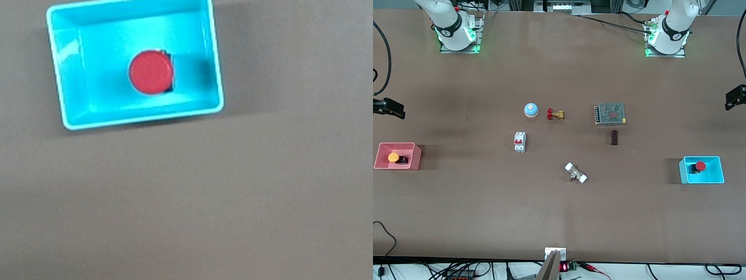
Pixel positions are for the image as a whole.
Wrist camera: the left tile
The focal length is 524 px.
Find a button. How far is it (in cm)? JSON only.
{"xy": [152, 71], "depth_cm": 45.2}
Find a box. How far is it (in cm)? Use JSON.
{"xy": [73, 86], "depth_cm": 49.1}
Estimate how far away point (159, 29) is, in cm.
52.2
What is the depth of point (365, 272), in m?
0.558
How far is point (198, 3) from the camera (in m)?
0.492
